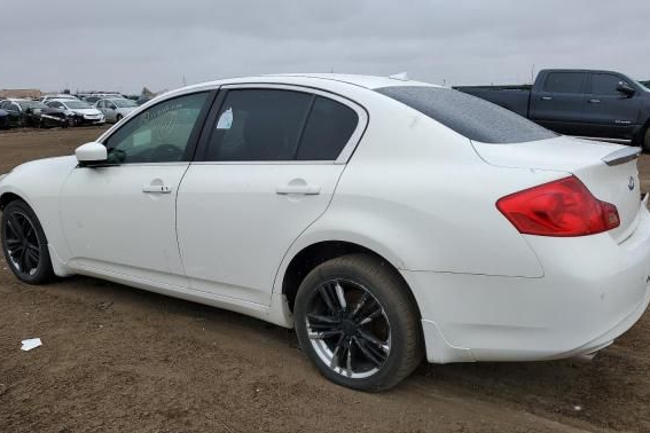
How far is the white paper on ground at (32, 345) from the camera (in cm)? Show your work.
Edge pixels: (20, 346), (42, 342)
True size ≈ 14.4 cm
Apparent size = √((42 - 20)² + (346 - 342)²) = 22 px
Focal length ≈ 620 px
Distance = focal length · true size / apparent size = 620 · 14.4 / 22 = 405.8 cm
